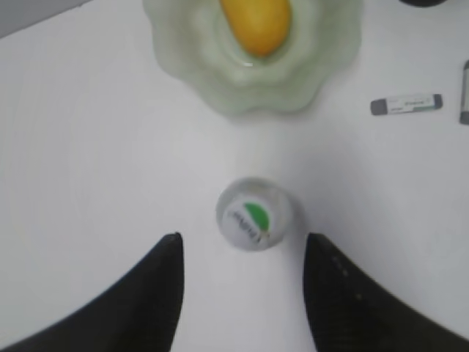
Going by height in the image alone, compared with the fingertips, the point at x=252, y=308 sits lower.
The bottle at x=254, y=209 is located 9 cm from the end effector's fingertips.
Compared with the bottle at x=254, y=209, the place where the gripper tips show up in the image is lower.
